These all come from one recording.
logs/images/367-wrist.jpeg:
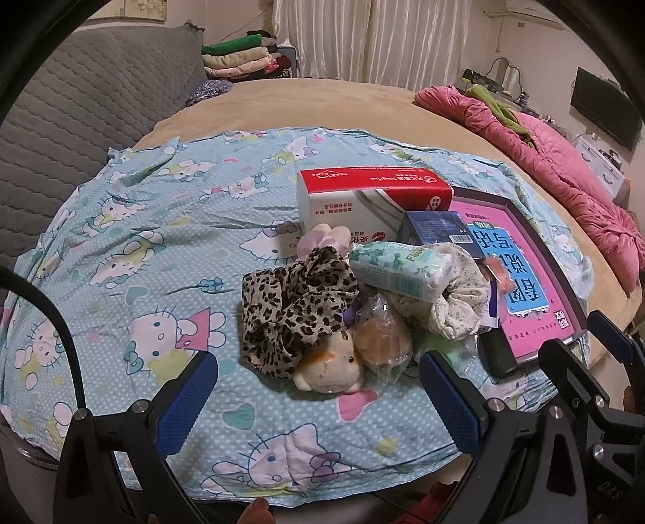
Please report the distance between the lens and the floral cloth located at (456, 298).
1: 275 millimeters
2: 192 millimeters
2
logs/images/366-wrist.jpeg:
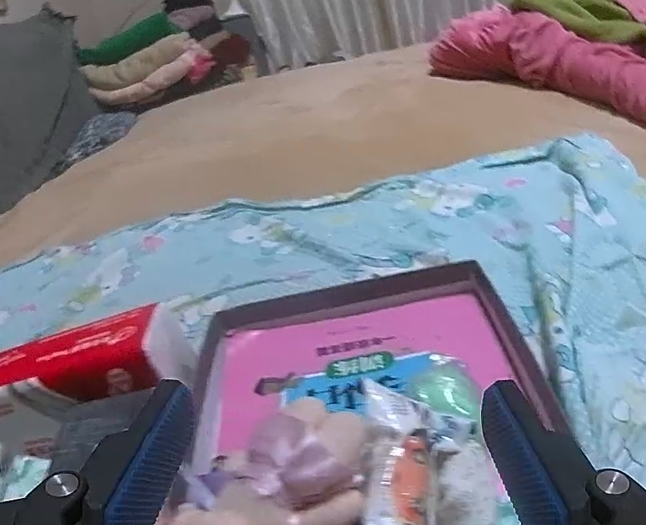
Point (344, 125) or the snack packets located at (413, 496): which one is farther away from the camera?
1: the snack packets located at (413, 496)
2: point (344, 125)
2
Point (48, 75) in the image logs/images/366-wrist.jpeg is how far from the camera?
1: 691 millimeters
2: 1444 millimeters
2
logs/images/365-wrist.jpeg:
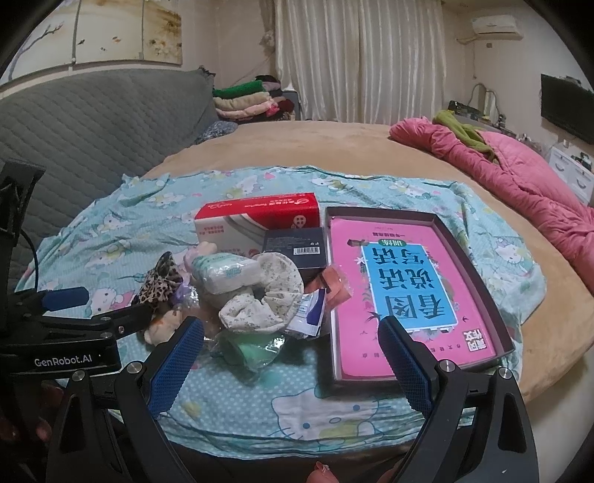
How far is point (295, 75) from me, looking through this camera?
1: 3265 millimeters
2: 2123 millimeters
2
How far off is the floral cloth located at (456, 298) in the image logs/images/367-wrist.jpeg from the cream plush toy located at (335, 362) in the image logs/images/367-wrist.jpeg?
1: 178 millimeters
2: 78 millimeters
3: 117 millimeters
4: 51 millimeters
3
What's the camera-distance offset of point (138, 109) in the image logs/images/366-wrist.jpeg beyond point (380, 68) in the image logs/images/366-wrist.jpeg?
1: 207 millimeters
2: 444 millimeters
2
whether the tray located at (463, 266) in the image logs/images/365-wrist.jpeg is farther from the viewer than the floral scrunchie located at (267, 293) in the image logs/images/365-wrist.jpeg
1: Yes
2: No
1
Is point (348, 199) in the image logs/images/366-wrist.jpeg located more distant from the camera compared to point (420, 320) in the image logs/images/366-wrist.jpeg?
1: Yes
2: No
1
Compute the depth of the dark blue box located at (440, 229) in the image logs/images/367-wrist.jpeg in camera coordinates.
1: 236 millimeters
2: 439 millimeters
1
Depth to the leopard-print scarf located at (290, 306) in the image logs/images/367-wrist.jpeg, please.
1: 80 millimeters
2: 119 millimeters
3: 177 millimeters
3
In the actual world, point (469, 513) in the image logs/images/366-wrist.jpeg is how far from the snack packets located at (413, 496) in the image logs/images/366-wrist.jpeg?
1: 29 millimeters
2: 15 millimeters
1
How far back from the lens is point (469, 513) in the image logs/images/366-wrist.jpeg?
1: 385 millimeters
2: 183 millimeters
2
